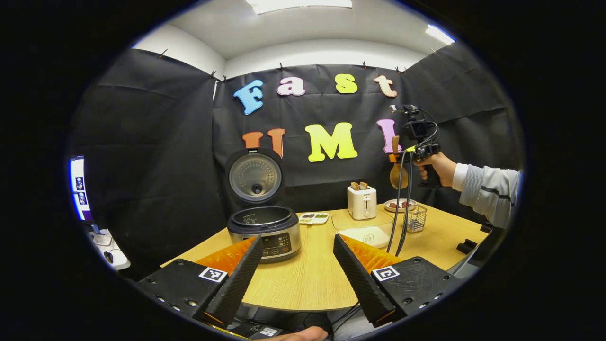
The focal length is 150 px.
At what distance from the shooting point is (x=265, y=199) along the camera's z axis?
0.540 m

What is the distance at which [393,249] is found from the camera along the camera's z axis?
0.338 m

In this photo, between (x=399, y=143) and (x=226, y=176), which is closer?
(x=226, y=176)

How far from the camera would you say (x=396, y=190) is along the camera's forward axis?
0.963 metres

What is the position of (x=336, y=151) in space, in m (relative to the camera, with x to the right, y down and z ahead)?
(0.234, -0.156, 1.026)

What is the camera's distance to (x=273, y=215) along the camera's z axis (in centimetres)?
51.0

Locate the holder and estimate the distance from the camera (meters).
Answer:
(415, 218), 0.404 meters

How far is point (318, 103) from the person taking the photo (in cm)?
106.0

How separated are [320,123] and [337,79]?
523mm

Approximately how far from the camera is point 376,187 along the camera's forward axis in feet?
3.217

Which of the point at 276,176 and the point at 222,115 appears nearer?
the point at 276,176

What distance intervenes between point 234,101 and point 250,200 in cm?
107.3

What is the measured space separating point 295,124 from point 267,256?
3.185 ft

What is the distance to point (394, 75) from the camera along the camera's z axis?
1016 millimetres

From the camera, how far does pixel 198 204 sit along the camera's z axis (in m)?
0.819

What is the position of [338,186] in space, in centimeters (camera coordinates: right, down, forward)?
(24.1, 11.9, 100.3)

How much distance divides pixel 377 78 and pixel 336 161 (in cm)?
101.9

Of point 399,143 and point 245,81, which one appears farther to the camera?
point 245,81
